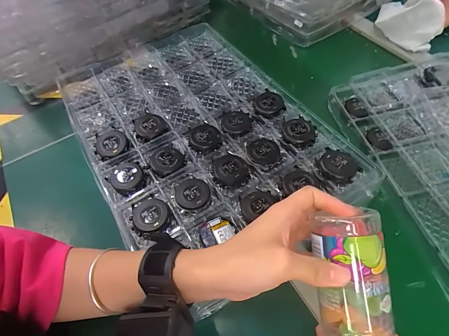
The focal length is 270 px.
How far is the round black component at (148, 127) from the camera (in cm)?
41.5
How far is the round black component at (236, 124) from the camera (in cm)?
40.2
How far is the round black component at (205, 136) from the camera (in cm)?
39.0
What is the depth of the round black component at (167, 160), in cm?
37.1
